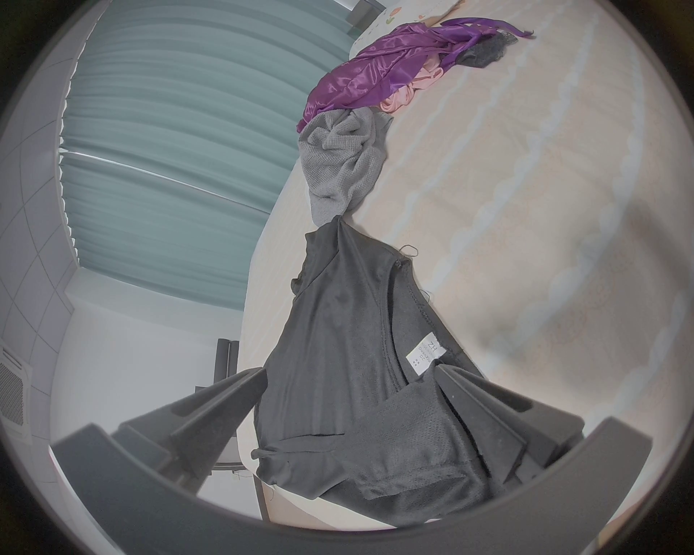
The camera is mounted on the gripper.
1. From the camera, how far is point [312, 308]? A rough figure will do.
290 millimetres
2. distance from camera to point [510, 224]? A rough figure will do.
107 millimetres
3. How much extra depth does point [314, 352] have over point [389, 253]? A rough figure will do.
78 millimetres
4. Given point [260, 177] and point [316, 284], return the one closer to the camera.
Point [316, 284]
